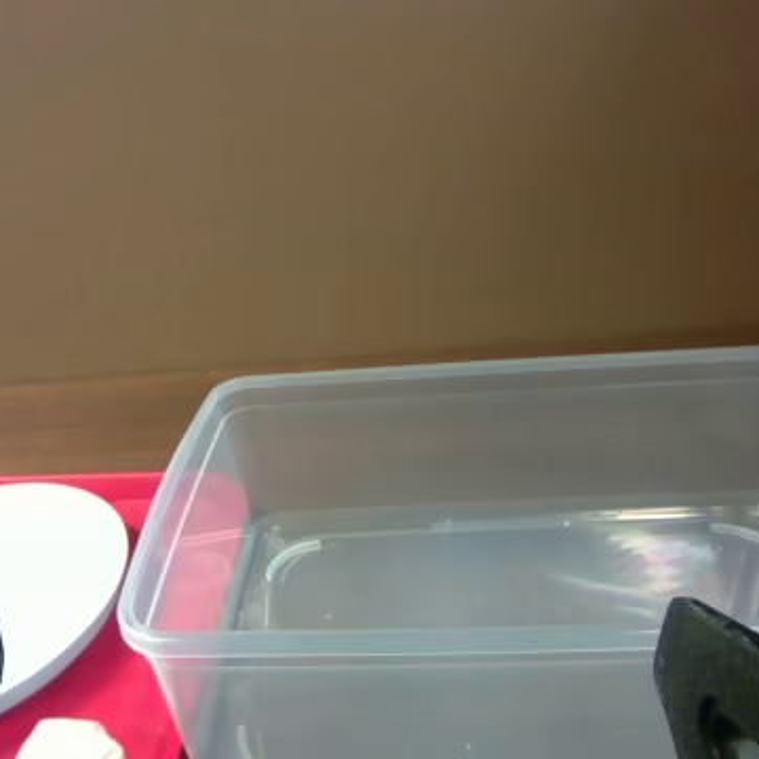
In image terms, the vertical direction the plate at pixel <24, 540> must move to reach the red tray at pixel <104, 692> is down.
To avoid the red tray at pixel <104, 692>, the gripper should sidestep right.
to line up with the gripper, the plate at pixel <24, 540> should go in the frame to the right.
